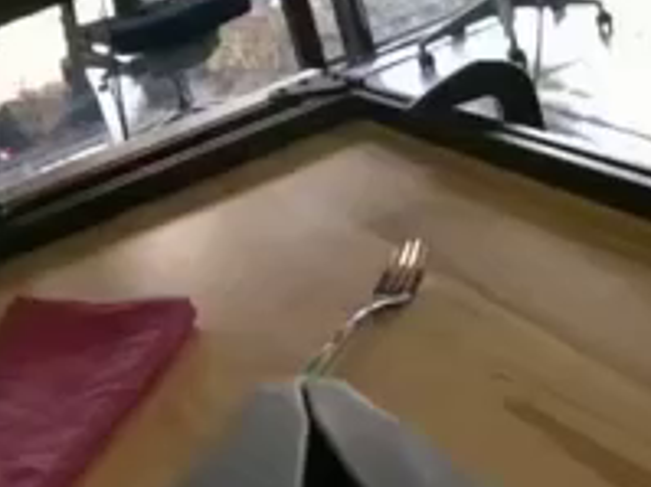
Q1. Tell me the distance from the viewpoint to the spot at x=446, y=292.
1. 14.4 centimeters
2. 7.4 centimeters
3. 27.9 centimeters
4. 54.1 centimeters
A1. 4

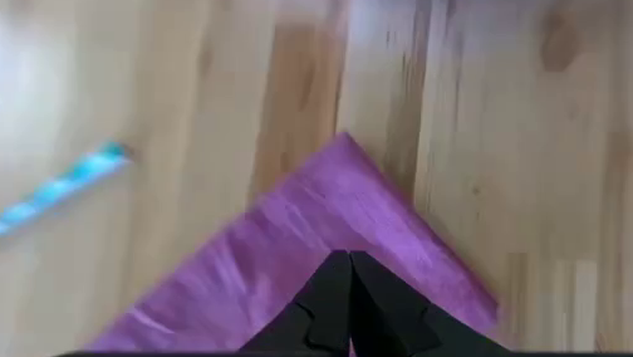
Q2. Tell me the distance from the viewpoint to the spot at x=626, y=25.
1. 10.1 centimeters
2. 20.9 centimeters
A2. 2

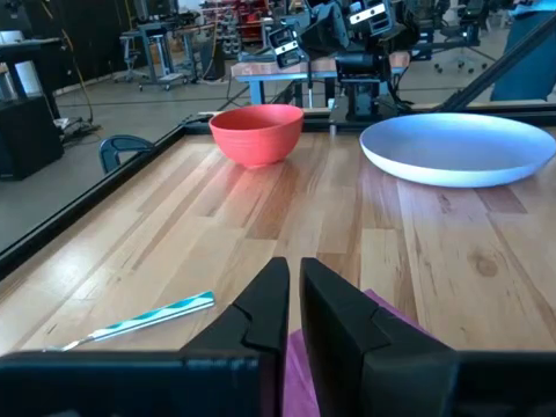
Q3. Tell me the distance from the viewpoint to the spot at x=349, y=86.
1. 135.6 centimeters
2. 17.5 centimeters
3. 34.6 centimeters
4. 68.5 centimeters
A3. 4

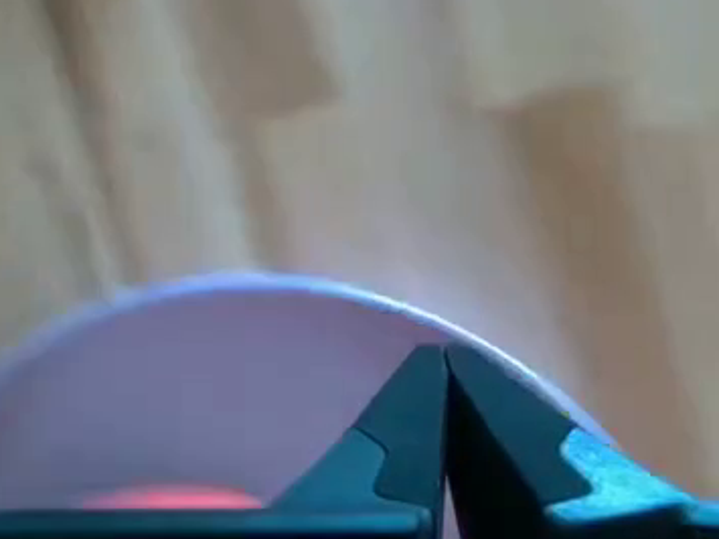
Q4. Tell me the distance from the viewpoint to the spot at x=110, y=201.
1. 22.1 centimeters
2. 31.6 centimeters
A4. 1

